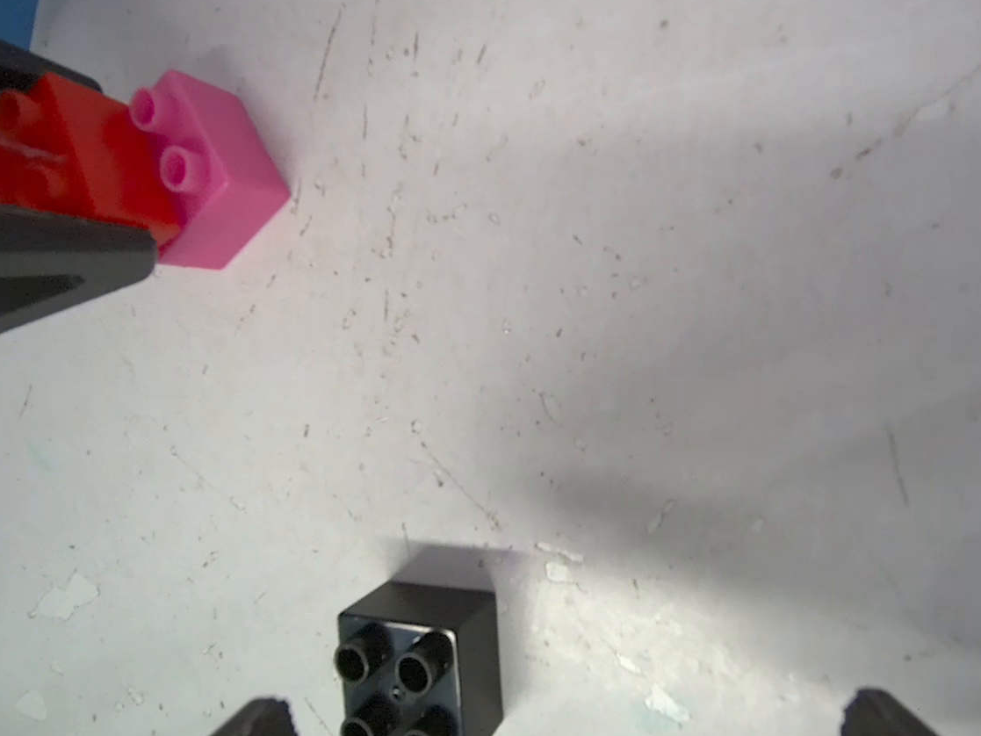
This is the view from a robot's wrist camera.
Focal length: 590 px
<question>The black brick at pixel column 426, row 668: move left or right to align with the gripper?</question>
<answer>right</answer>
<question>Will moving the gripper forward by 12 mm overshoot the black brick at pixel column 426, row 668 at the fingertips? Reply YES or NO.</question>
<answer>NO</answer>
